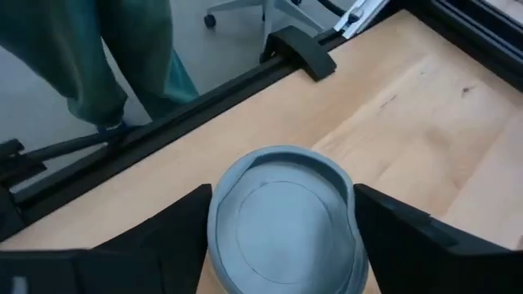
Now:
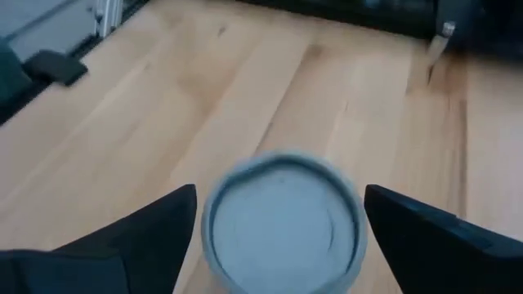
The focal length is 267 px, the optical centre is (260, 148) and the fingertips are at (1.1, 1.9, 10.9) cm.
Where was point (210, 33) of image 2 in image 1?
[454, 89]
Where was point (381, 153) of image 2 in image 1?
out of view
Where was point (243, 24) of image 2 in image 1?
[489, 95]
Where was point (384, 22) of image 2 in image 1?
out of view
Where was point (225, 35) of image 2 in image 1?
[470, 98]
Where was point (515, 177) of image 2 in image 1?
out of view
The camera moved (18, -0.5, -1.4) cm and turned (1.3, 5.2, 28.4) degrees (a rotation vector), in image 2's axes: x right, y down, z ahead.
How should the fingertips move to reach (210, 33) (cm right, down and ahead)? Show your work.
Match in image 1: (454, 89)
Lens distortion: small
Corrected for the turn = (454, 89) rotated by (-1.3, -5.2, -28.4) degrees = (373, 24)
Disparity in x = 373 - 210 = 163 px
Pixels from centre = 373 - 260 = 113 px
Depth = (focal length * move right - pixels from centre * move ahead) / disparity = (267 * 18 - 113 * (-1.4)) / 163 = (4806 - (-158.2)) / 163 = 4964.2 / 163 = 30.5 cm
Right of the camera = (x - centre x) * depth / focal length = (210 - 260) * 30.5 / 267 = -5.7 cm
Down from the camera = (y - centre y) * depth / focal length = (33 - 148) * 30.5 / 267 = -13.1 cm
Offset = (right, down, depth) - fingertips = (-5.7, -13.1, 30.5) - (1.1, 1.9, 10.9) = (-6.8, -15.0, 19.6) cm
Would the fingertips close on that exact spot? no
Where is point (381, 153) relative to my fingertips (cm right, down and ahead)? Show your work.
Match in image 1: out of view, so can't triangulate
Estimated depth ≈ 19.8 cm
Right of the camera = (x - centre x) * depth / focal length = (381 - 260) * 19.8 / 267 = 9.0 cm
Down from the camera = (y - centre y) * depth / focal length = (153 - 148) * 19.8 / 267 = 0.4 cm
Offset = (right, down, depth) - fingertips = (9.0, 0.4, 19.8) - (1.1, 1.9, 10.9) = (7.9, -1.5, 8.9) cm
Would the fingertips close on that exact spot? no
